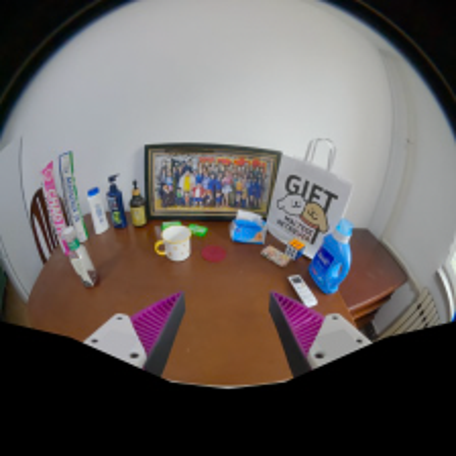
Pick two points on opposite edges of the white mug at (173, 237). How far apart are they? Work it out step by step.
Physical size ~ 11.3 cm
Edge pixels: (173, 226), (173, 259)
Size in pixels = 259 - 226 = 33 px
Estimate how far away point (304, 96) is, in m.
0.635
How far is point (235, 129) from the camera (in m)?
0.711
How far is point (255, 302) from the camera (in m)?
0.475
